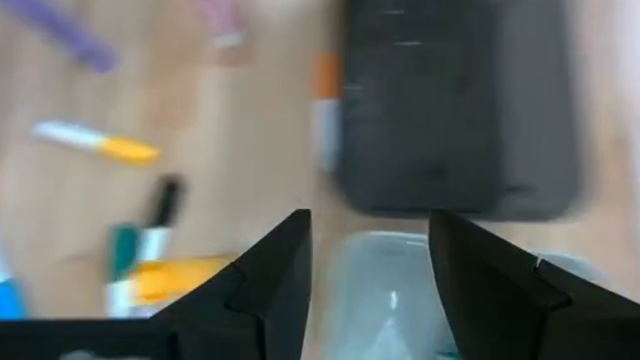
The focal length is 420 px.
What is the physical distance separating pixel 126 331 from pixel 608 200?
1.098 ft

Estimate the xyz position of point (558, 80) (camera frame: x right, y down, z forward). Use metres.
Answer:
(0.179, -0.075, 0.300)

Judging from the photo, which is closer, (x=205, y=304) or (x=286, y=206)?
(x=205, y=304)

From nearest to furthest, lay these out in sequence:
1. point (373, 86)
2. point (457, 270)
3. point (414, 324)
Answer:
point (457, 270) < point (414, 324) < point (373, 86)

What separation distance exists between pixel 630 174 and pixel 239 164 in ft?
0.924

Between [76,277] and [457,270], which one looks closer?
[457,270]

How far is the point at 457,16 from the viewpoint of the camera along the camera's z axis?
0.311 metres

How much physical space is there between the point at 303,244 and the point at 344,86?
8.97 inches

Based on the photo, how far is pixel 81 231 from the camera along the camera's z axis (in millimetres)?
294

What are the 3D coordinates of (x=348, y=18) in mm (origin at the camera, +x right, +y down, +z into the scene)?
(22, -124, 314)

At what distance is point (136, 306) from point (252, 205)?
0.319 ft

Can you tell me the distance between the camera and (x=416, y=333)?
10.79 inches

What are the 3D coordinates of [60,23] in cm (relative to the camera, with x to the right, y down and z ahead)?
(-15.7, -9.5, 25.4)

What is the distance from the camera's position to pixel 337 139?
0.972 ft

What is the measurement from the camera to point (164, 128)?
30.5cm

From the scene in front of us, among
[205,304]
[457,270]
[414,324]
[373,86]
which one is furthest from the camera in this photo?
[373,86]

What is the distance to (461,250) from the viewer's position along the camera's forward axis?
0.310 ft

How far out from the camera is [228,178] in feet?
0.976

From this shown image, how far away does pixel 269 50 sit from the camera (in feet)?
1.025

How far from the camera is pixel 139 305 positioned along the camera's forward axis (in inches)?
10.96

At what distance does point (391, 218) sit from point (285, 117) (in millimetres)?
105

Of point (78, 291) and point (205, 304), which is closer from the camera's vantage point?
point (205, 304)

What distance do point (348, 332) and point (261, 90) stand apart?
0.179 m
